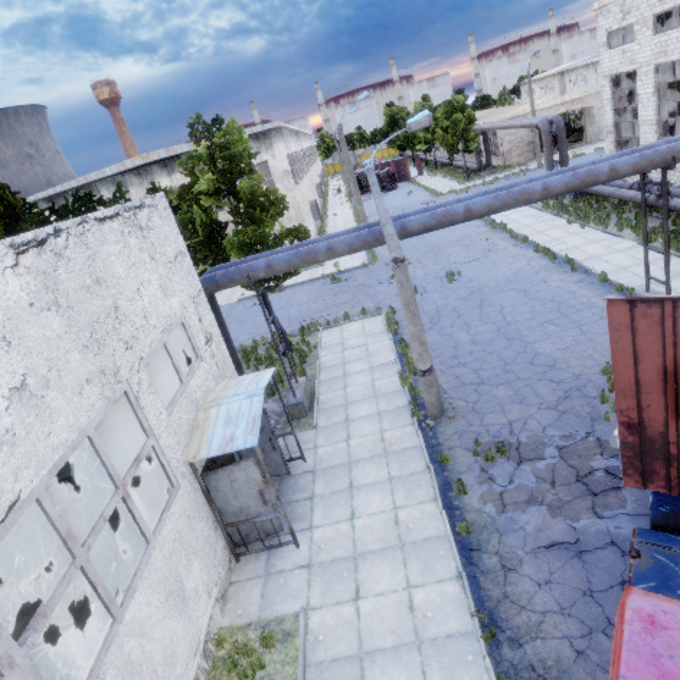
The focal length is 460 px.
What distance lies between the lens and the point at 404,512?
10714mm

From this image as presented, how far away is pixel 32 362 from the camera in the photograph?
6154 millimetres

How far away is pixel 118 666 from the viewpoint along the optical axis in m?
6.51

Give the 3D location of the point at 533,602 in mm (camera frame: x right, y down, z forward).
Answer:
(3299, 4447, 8170)

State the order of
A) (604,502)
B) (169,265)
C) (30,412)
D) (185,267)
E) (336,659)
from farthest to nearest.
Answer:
(185,267) > (169,265) > (604,502) > (336,659) > (30,412)

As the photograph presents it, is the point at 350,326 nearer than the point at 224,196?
No

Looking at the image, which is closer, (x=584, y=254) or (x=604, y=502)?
(x=604, y=502)

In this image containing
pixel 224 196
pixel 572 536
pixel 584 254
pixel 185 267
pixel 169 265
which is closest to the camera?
pixel 572 536

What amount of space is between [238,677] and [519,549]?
5.53 meters

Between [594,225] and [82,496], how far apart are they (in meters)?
26.3

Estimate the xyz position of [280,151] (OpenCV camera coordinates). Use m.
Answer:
(-4.30, -13.56, 32.24)

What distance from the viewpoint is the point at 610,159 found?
13.3 metres

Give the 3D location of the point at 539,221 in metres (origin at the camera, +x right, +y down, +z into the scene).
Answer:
(12.38, -7.46, 28.20)

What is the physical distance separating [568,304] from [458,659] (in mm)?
13427

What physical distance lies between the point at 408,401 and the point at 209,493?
6.74 meters

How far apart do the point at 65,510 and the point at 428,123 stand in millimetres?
16554

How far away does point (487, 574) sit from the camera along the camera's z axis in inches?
349

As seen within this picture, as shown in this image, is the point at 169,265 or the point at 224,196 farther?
the point at 224,196

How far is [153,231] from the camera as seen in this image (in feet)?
35.2

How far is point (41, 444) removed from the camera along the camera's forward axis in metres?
6.00

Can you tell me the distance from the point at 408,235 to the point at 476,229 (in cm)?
1918

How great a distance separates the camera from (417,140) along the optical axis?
59.2 m

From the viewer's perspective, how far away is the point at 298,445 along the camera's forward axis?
13070mm
